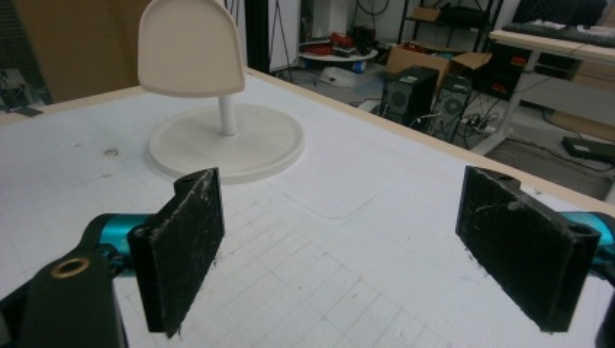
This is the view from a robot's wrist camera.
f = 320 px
### How far from the camera would you say the spatula blade at pixel (193, 50) is? [meters] Number only.
0.324

### Estimate the distance that separates the spatula blade at pixel (193, 50) and the spot at pixel (106, 279). [meters] Number only.
0.318

### Along the viewing direction, how far away is the spot at pixel (115, 65)? [meters] Number only.
1.551

### Figure out whether the spot at pixel (292, 47) or the spot at pixel (447, 155) is nearer the camera.
spot at pixel (447, 155)

